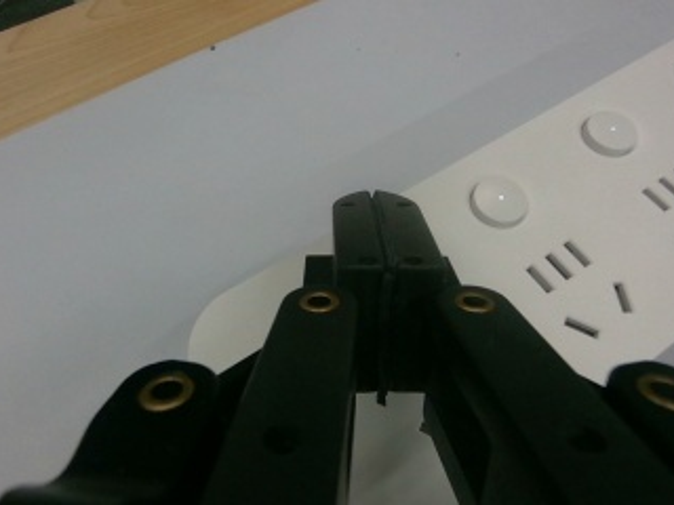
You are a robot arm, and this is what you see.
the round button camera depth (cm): 11.9
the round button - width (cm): 1.5
